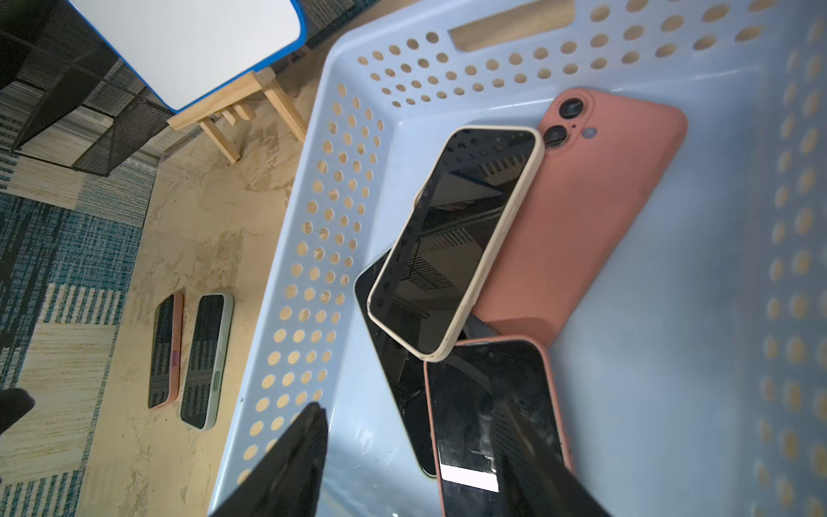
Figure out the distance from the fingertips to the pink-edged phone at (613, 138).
18.2 cm
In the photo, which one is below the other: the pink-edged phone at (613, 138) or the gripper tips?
the gripper tips
